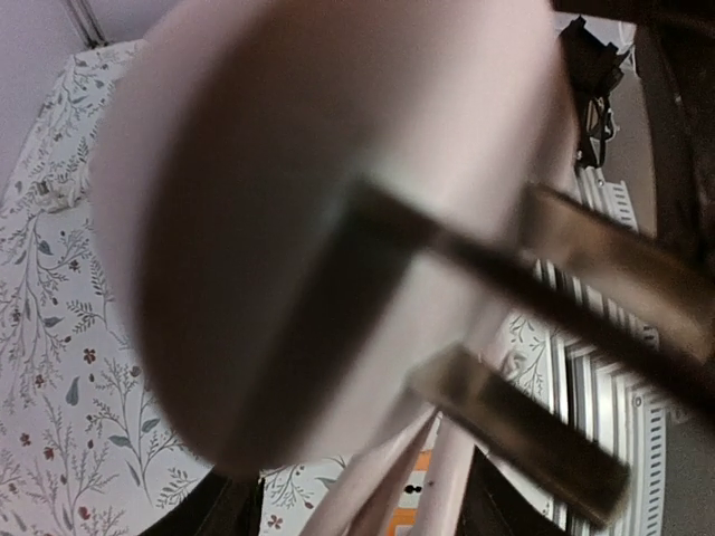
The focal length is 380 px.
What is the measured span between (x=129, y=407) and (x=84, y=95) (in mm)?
457

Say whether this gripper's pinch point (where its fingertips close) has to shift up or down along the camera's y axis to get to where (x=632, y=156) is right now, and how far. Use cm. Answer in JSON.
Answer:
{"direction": "up", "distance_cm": 20.9}

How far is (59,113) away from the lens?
428mm

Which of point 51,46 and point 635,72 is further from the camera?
point 635,72

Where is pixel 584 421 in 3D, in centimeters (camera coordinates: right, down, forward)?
(24.0, 16.6, 32.3)

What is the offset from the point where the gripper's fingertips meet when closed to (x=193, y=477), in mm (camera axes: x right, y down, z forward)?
(-148, 146, 199)

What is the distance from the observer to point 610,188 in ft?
1.38

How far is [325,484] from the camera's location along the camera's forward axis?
0.979 ft

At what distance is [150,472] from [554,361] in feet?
1.36

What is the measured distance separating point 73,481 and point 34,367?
0.13 m

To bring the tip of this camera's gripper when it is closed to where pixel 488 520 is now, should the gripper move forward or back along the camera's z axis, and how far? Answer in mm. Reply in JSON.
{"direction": "back", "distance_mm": 28}

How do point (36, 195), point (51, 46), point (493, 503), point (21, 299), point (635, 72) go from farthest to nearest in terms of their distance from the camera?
1. point (635, 72)
2. point (51, 46)
3. point (36, 195)
4. point (21, 299)
5. point (493, 503)

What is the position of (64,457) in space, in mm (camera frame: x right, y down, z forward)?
(-303, 204, 282)

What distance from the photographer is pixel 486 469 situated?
0.07 m

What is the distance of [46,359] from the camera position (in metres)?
0.32

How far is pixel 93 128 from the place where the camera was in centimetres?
41.8

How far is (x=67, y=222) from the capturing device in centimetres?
37.0

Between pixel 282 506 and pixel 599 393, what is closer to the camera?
pixel 282 506

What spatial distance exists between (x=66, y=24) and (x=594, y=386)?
3.075ft

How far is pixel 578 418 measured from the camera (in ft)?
1.07

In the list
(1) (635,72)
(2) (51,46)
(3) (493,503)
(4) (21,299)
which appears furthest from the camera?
(1) (635,72)

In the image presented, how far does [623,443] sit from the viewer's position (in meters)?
0.31

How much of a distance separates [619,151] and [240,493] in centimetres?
59.5

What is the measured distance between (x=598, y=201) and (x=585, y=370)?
212 mm

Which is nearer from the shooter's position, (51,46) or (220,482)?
(220,482)

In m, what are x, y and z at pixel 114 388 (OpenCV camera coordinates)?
(-0.238, 0.125, 0.314)

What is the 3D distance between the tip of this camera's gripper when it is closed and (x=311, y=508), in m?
0.26
